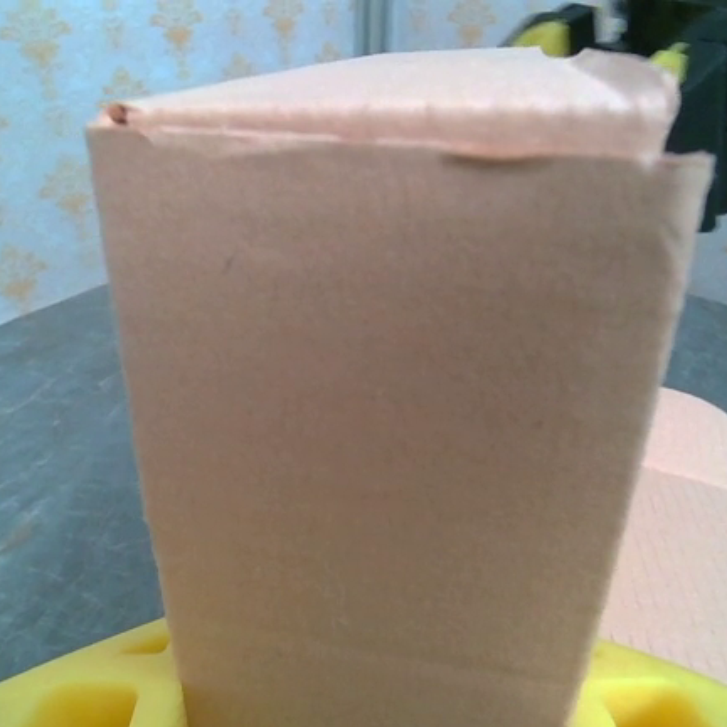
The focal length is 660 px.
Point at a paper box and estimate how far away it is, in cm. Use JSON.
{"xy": [401, 270], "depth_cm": 4.5}
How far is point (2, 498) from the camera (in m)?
0.405
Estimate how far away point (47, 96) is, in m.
0.552
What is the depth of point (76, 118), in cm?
57.9
